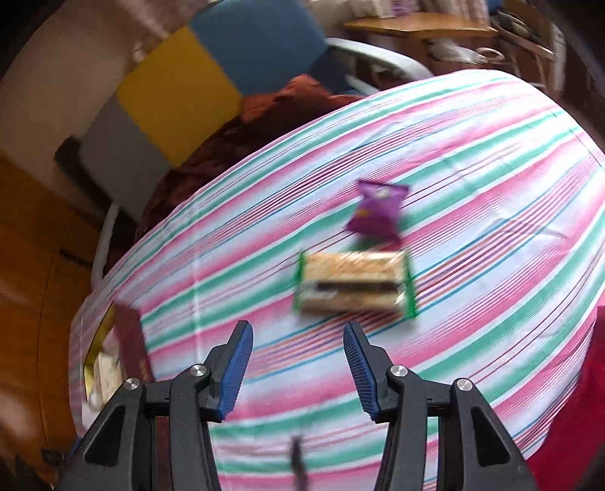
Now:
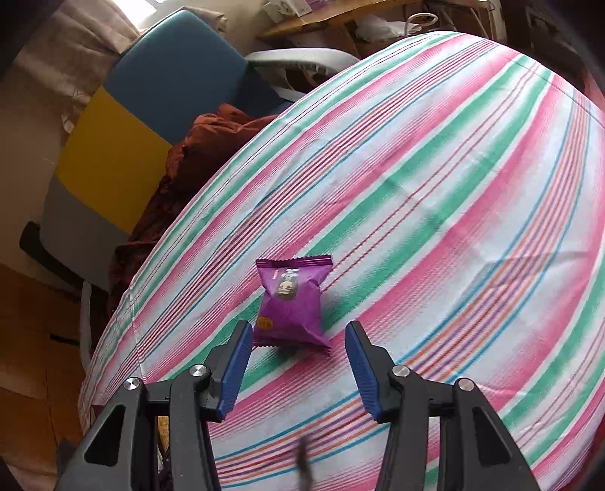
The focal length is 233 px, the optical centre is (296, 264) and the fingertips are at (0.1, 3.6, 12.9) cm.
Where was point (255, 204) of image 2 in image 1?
[349, 149]
